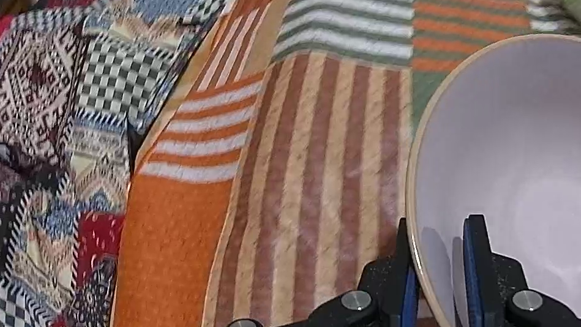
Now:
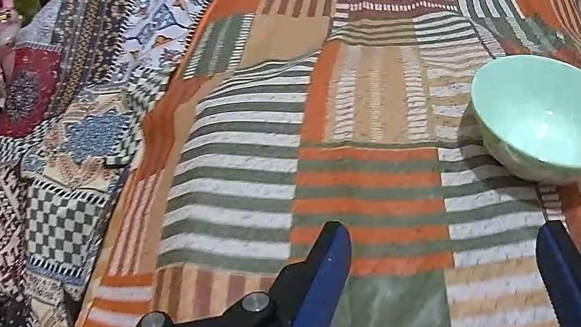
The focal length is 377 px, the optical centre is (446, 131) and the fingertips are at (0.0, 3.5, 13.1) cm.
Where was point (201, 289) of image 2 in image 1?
[328, 71]
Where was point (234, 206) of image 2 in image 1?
[358, 17]
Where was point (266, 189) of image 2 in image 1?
[387, 9]
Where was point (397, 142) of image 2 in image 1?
out of view
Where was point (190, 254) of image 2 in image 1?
[317, 45]
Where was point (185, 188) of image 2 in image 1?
[308, 3]
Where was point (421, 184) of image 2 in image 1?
[516, 24]
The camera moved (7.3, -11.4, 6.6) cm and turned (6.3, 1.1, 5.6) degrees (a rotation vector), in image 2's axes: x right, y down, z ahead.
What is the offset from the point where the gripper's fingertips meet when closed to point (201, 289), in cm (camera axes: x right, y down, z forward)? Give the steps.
Match in image 1: (328, 71)
Lens distortion: too large to triangulate
Estimated depth ≈ 20.1 cm
Right of the camera ≈ -16.8 cm
Down from the camera ≈ 10.8 cm
Offset = (right, down, depth) - fingertips = (-16.8, 10.8, 20.1) - (0.0, 3.5, 13.1) = (-16.8, 7.3, 7.0) cm
Would closing now pinch that exact spot? no
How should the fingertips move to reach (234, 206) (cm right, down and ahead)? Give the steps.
Match in image 1: (358, 17)
Lens distortion: too large to triangulate
Estimated depth ≈ 25.0 cm
Right of the camera ≈ -16.2 cm
Down from the camera ≈ 5.7 cm
Offset = (right, down, depth) - fingertips = (-16.2, 5.7, 25.0) - (0.0, 3.5, 13.1) = (-16.2, 2.2, 11.9) cm
Would closing now pinch that exact spot? no
